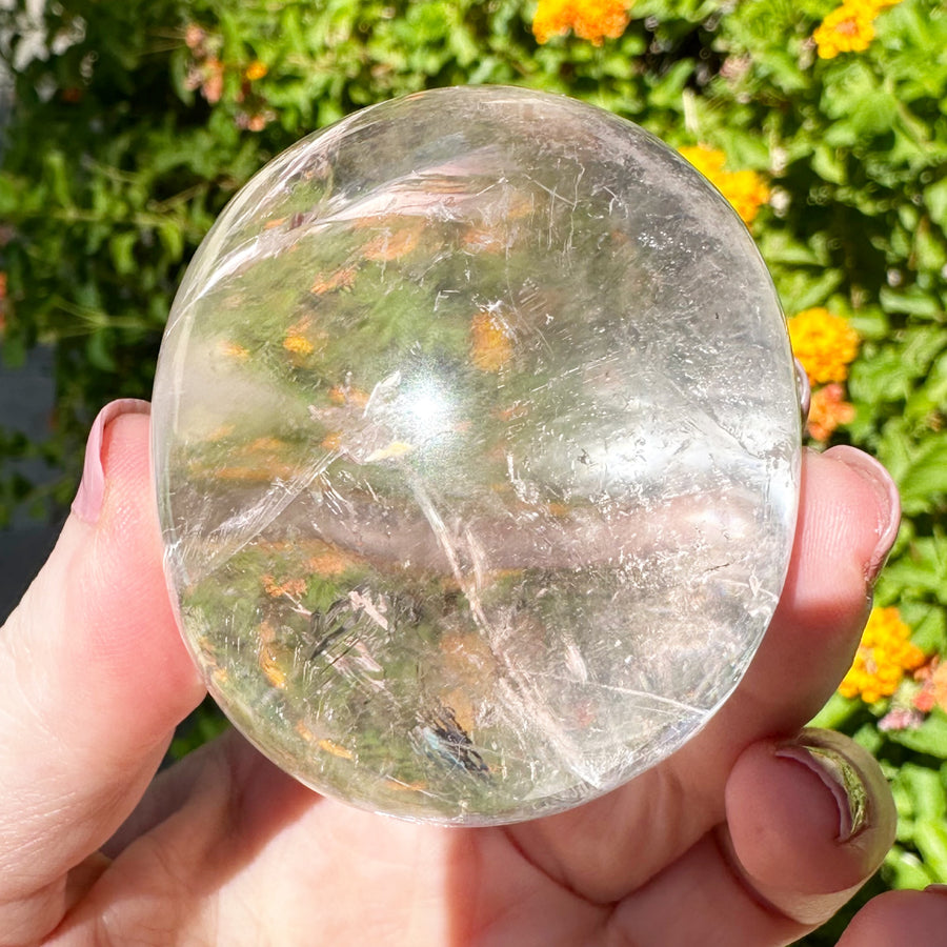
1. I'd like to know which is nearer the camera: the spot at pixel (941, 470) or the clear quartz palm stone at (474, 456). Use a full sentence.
Between the spot at pixel (941, 470) and the clear quartz palm stone at (474, 456), the one that comes first in depth is the clear quartz palm stone at (474, 456).
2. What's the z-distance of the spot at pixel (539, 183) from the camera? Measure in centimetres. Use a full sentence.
The spot at pixel (539, 183) lies at roughly 12.8cm from the camera.
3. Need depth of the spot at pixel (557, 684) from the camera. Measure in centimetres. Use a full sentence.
From the viewpoint of this photo, the spot at pixel (557, 684) is 12.4cm away.
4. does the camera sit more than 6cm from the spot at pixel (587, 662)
yes
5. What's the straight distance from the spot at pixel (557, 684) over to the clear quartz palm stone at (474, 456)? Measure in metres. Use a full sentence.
The 3D distance between the spot at pixel (557, 684) and the clear quartz palm stone at (474, 456) comes to 0.021m.
